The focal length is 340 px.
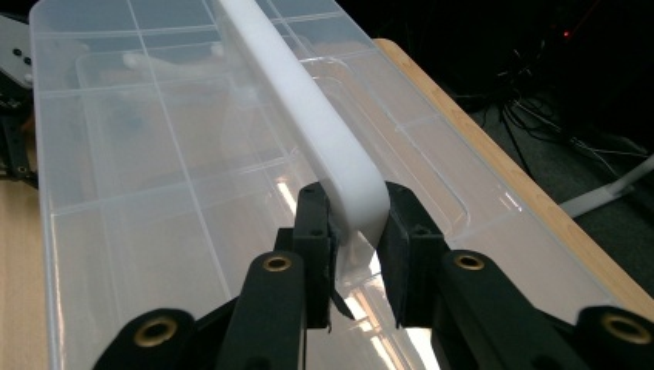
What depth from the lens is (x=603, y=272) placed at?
36.3cm

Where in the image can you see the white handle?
(309, 100)

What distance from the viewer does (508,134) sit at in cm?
155.6

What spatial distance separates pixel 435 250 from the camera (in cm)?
7.5

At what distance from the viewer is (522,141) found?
61.33 inches

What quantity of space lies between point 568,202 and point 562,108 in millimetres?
570

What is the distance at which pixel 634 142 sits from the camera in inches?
62.42

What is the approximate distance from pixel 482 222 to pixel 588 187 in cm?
144.0

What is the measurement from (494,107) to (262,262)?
185.5 centimetres

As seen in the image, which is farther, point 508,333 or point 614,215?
point 614,215

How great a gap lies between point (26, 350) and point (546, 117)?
1.997 m

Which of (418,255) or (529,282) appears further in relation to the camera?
(529,282)

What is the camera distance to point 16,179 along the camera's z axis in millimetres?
271

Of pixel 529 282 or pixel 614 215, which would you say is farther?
pixel 614 215

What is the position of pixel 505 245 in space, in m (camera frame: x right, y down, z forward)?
(0.188, 0.064, 0.352)

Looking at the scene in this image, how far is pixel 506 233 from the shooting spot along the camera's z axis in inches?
14.25

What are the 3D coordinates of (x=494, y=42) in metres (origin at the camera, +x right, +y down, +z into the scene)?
(0.705, -0.598, 1.398)

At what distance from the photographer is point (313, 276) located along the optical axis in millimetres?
76
